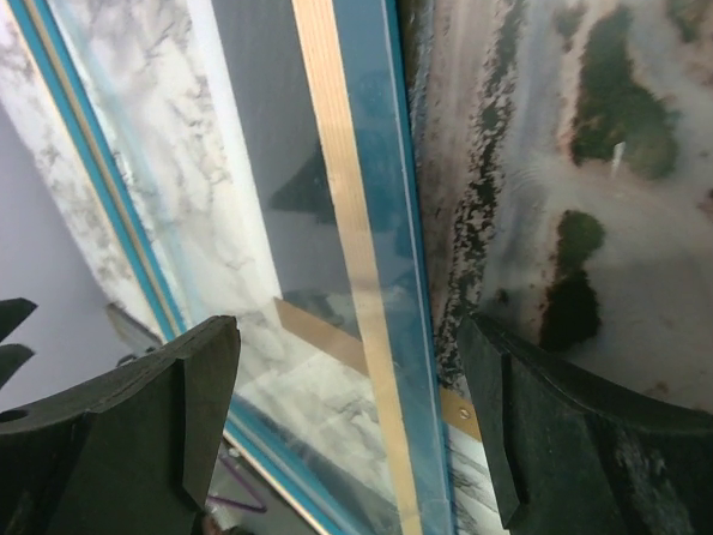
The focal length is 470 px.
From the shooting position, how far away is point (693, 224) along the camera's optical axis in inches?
3.62

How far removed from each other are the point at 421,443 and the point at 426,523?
0.071 m

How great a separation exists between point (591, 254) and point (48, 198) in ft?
2.586

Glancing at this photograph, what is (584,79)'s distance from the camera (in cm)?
9.4

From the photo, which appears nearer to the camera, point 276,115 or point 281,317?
point 276,115

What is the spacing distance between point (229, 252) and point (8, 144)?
581 mm

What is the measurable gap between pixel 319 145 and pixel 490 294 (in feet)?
0.253

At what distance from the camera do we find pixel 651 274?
0.103 meters

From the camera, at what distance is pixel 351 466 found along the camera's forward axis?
304 mm

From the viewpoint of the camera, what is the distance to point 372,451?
0.271m

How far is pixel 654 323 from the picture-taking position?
10.7cm

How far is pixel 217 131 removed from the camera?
227 millimetres

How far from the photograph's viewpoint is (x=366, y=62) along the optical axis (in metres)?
0.131

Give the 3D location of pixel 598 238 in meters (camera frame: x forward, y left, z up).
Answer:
(0.108, -0.057, 0.007)

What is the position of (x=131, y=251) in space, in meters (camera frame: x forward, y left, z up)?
(0.424, 0.201, 0.015)

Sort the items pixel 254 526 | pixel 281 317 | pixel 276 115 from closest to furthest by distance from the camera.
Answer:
pixel 276 115 → pixel 281 317 → pixel 254 526

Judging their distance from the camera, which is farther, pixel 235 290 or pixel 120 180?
pixel 120 180

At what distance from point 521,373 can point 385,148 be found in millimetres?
78

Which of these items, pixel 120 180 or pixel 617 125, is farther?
pixel 120 180

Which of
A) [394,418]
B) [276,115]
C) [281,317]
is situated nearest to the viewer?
[276,115]

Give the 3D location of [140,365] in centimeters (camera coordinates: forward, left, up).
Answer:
(10.2, 4.6, -2.1)

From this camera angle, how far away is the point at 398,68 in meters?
0.126

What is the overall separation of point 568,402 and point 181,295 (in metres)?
0.383
